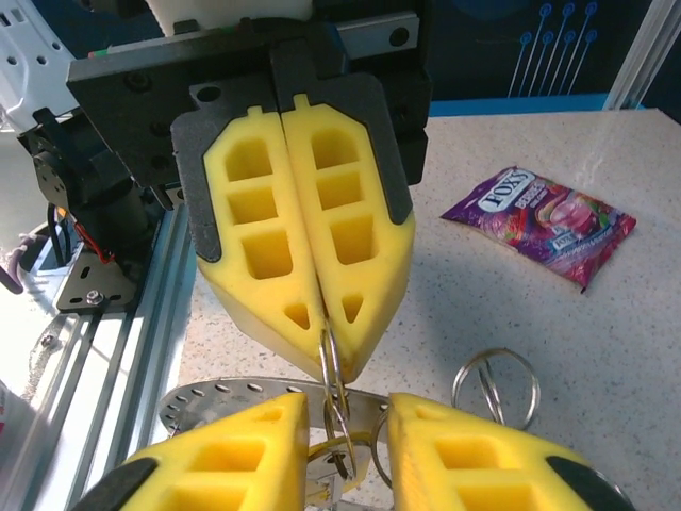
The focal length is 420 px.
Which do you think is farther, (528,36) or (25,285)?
(528,36)

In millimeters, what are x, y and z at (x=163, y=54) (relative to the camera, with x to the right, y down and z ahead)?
(-47, -54, 109)

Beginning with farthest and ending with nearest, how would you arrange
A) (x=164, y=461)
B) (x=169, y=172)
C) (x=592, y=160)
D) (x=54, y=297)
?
(x=592, y=160)
(x=54, y=297)
(x=169, y=172)
(x=164, y=461)

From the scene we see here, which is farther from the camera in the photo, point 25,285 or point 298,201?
point 25,285

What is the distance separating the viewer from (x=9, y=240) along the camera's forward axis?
1.474 ft

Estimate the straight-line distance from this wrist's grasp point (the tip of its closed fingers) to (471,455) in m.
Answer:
0.030

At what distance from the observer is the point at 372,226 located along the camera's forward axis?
0.100 meters

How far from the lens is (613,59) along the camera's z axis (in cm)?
70.0

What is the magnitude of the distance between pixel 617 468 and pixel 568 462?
30.2cm

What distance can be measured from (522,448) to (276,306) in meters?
0.055

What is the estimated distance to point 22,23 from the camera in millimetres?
296

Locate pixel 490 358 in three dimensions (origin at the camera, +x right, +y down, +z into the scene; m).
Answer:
(0.125, 0.083, 0.351)

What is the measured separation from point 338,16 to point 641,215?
1.663 feet

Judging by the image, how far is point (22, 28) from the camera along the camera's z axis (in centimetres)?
29.6

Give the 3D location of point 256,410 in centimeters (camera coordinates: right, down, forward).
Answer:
(-1.7, 2.9, 8.1)

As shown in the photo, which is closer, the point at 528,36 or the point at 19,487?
the point at 19,487

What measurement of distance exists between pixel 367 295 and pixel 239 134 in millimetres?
50

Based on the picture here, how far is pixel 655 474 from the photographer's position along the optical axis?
287mm

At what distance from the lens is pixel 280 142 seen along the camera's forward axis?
10.1 centimetres

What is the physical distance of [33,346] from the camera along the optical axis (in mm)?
352

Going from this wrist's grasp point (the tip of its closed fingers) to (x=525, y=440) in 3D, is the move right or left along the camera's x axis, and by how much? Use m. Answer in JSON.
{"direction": "right", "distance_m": 0.029}

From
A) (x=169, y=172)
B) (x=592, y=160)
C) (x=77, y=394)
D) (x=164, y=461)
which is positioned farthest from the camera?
(x=592, y=160)

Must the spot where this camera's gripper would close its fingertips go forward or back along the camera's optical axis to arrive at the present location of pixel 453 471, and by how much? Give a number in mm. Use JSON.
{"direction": "back", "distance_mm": 33}

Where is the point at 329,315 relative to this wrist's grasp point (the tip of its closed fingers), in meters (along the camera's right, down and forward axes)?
(-0.004, -0.022, 0.001)

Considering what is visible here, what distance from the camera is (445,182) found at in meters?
0.528

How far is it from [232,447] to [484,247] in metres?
0.413

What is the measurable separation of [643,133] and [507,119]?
20.1 centimetres
